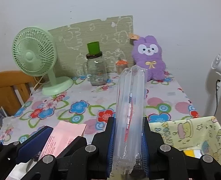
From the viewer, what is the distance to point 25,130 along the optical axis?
418 millimetres

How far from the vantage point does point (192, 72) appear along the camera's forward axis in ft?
2.272

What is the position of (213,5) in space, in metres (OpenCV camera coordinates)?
(0.532, -0.456, 0.488)

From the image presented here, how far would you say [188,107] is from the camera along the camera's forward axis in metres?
0.389

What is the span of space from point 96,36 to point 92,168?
0.662 meters

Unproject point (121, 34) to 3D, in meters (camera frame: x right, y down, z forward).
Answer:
(0.050, -0.268, 0.639)

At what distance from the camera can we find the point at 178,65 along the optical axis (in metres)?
0.685

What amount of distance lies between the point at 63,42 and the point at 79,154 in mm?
706

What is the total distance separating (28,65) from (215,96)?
1088mm

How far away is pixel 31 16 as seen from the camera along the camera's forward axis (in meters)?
0.605

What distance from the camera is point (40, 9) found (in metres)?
0.589

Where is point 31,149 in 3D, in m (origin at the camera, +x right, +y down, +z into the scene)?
(-0.082, 0.059, 0.115)

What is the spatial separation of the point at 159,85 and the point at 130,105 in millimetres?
461

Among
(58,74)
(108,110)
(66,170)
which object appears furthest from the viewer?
(58,74)

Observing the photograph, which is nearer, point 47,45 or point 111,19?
point 47,45

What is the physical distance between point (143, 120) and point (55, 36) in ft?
2.330

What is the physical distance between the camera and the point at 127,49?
0.672 m

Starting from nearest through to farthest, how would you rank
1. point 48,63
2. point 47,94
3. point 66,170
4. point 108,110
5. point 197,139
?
point 66,170, point 197,139, point 108,110, point 48,63, point 47,94

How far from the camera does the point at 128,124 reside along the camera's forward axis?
0.103 meters

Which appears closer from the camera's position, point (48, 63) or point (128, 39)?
point (48, 63)

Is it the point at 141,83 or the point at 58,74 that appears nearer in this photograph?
the point at 141,83

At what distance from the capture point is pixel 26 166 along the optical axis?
10.60 inches

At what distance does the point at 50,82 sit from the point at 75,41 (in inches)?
9.47
